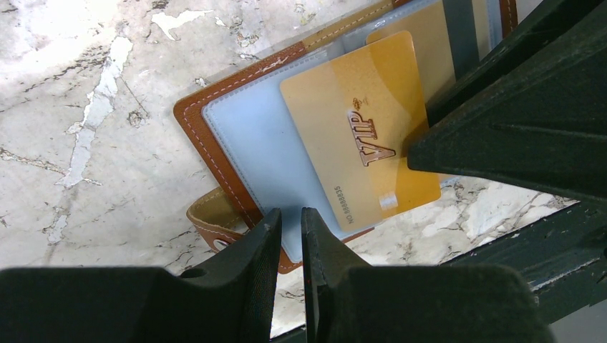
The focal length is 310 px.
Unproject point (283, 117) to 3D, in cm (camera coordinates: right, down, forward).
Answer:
(-0.9, -2.4, 12.8)

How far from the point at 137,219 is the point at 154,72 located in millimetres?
64

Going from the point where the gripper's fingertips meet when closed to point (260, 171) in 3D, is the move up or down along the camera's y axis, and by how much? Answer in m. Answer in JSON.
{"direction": "up", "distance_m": 0.020}

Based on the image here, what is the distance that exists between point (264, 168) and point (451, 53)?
3.79 inches

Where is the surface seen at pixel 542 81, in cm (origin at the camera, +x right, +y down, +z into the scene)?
(7.3, -2.9, 9.5)

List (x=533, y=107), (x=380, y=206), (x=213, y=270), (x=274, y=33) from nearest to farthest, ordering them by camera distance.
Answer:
(x=213, y=270), (x=533, y=107), (x=274, y=33), (x=380, y=206)

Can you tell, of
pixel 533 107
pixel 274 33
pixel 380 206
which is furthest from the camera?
pixel 380 206

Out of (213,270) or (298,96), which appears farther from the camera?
(298,96)

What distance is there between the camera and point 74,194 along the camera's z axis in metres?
0.126

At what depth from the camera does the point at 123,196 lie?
0.431 ft

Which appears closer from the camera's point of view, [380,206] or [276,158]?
[276,158]

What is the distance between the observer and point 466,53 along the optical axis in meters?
0.137

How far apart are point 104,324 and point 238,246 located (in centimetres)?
6.6

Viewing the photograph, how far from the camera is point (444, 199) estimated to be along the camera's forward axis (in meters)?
0.185

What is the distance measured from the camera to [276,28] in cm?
12.4

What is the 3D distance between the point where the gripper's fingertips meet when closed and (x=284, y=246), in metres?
0.020

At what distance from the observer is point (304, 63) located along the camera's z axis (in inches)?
4.81

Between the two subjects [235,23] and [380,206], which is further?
[380,206]

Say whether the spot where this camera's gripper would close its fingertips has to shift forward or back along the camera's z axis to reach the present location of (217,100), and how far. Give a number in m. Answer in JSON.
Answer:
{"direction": "back", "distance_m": 0.029}

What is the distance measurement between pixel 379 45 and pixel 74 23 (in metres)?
0.109

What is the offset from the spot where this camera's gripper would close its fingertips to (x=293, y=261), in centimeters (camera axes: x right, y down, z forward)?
(0.0, 2.7, 1.5)

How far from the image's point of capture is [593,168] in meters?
0.106

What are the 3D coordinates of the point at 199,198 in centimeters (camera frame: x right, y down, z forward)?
(-4.9, 1.0, 14.1)

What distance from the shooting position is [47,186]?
12.2 cm

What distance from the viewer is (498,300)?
32 millimetres

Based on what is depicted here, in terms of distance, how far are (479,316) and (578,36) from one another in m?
0.095

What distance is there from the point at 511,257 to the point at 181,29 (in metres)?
0.254
